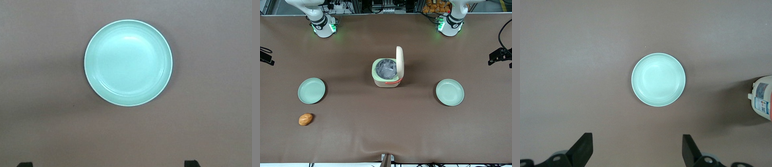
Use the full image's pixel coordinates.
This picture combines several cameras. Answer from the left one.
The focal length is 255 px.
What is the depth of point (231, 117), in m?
0.614
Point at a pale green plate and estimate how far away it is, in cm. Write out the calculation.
Position in the image: (127, 62)
Edges: (84, 63), (173, 63)
Span in pixels = 173 - 84 = 89 px
Real span ≈ 20.1 cm
Distance from the camera = focal length × real span / span in pixels = 255 × 20.1 / 89 = 57.6 cm
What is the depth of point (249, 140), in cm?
62.5
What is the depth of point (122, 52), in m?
0.580
